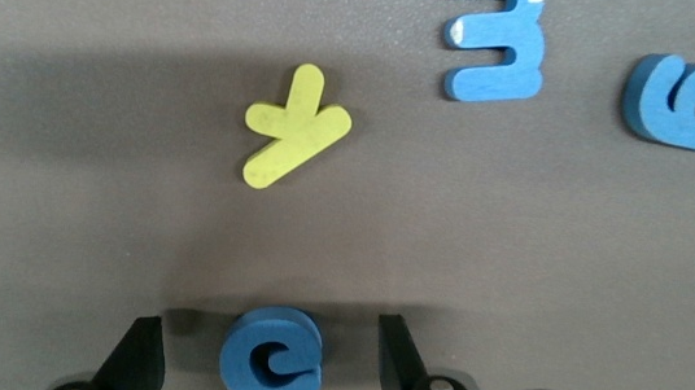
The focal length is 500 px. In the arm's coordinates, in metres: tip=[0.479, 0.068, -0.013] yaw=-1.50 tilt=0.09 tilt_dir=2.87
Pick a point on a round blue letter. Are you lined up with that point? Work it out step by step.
Round blue letter: pixel (270, 358)
Where the gripper would land: (269, 336)
Gap right in the picture ≈ 0.002 m
Gap up in the picture ≈ 0.001 m
Picture right, in the arm's axes = (cos(yaw), sin(yaw)) = (cos(-1.50), sin(-1.50)) = (0.071, -0.997)
Picture up, in the arm's axes = (-sin(yaw), cos(yaw)) = (0.997, 0.071)
Move = gap right × picture right + gap up × picture up = 0.002 × (0.071, -0.997) + 0.001 × (0.997, 0.071) = (0.001, -0.002) m
Goal = tip + move = (0.479, 0.068) + (0.001, -0.002) = (0.480, 0.066) m
Length of the move = √(0.001² + (-0.002)²) = 0.002 m
Lined up (within 0.02 m)? 0.002 < 0.02, so yes
